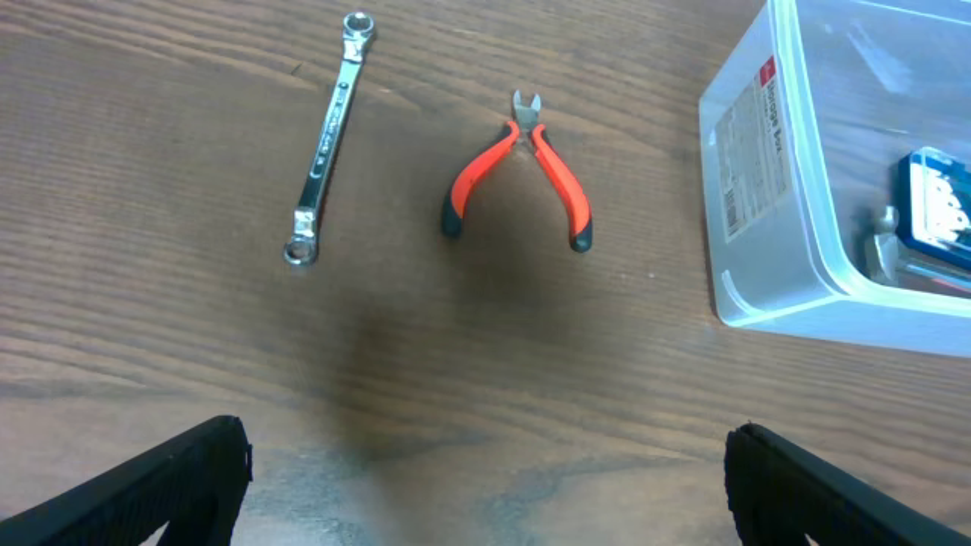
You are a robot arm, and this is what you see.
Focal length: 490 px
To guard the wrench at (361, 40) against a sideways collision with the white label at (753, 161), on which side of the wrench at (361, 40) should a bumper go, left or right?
Right.

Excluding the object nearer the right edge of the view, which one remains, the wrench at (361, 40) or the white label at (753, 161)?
The wrench.

